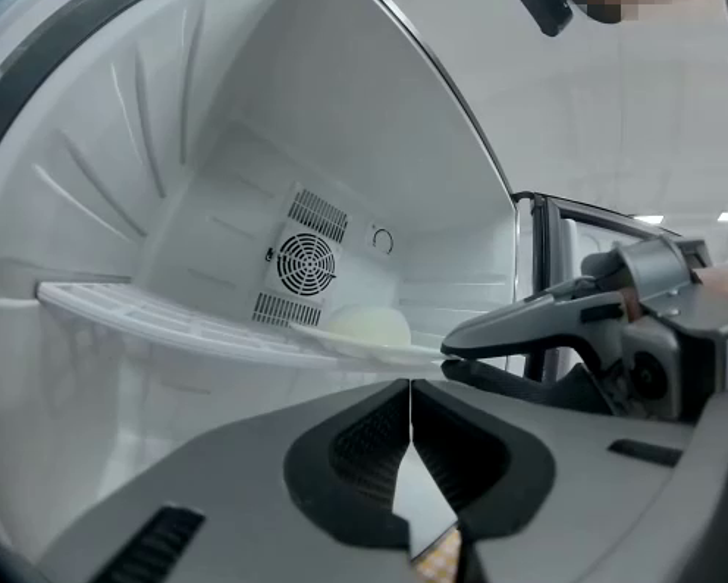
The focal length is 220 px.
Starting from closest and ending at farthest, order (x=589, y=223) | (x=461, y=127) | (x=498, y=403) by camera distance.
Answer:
(x=498, y=403) → (x=461, y=127) → (x=589, y=223)

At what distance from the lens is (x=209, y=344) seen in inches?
3.44

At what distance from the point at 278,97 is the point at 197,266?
0.191 metres

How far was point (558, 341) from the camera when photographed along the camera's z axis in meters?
0.084

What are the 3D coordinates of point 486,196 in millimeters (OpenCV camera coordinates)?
(161, -128, 251)

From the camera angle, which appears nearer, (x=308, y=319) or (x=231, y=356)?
(x=231, y=356)

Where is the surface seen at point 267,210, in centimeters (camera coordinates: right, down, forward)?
(-11.9, -9.6, 25.6)

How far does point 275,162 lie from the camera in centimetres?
25.4

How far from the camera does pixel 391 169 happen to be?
254mm

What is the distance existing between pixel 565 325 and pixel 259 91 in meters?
0.318

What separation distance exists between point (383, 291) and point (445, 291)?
0.355ft

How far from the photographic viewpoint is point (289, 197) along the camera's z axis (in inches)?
10.72

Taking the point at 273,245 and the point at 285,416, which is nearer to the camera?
the point at 285,416

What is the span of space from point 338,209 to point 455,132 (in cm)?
19.3

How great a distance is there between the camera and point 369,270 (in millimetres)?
358

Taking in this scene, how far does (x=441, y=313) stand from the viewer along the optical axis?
31.2 centimetres

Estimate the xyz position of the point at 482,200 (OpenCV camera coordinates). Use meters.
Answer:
(0.160, -0.125, 0.261)

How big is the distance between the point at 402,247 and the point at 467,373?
0.306m

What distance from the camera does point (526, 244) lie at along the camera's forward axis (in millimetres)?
254

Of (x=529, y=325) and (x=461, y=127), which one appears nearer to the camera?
(x=529, y=325)

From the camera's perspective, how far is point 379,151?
0.755ft

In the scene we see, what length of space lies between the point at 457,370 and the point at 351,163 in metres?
0.263

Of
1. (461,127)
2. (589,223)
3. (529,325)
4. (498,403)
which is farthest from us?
(589,223)
